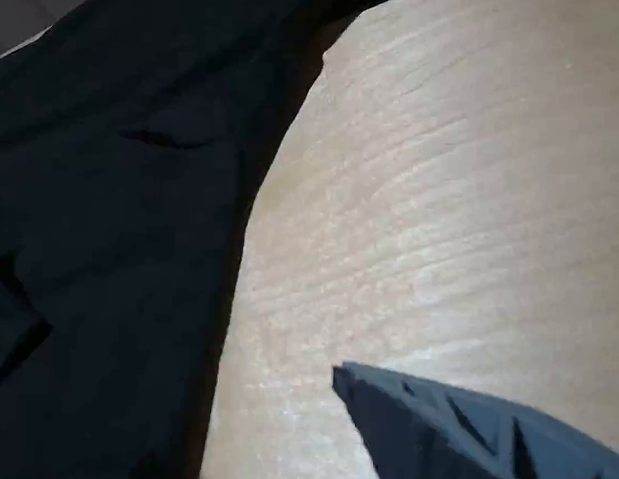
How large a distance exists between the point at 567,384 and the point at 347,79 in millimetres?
148

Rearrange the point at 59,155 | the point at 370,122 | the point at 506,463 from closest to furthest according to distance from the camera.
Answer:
1. the point at 506,463
2. the point at 370,122
3. the point at 59,155

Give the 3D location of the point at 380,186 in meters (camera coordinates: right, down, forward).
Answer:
(0.024, -0.017, 0.191)

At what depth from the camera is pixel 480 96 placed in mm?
199

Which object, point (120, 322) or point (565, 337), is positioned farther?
point (120, 322)

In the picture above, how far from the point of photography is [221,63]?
26.9 centimetres

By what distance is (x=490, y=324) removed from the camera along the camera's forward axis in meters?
0.149

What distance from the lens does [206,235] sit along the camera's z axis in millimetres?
195

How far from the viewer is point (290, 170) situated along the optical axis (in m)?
0.213

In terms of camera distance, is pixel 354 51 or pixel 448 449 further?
pixel 354 51

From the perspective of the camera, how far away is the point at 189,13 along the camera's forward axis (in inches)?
12.78

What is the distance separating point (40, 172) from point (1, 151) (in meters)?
0.077

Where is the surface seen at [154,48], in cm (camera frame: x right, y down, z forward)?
(-8.9, -11.6, 31.3)

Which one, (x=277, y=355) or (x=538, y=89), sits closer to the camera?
(x=277, y=355)

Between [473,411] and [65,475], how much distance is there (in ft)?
0.419

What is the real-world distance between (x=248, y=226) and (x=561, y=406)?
115 mm

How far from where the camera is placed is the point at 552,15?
0.210m

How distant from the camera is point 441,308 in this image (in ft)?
0.514

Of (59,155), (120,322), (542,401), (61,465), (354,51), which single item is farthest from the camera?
(59,155)

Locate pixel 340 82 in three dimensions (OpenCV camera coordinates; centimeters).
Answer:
(1.5, -6.6, 23.5)

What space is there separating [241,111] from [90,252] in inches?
3.45

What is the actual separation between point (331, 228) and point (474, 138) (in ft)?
0.180

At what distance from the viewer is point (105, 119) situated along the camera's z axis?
288 mm
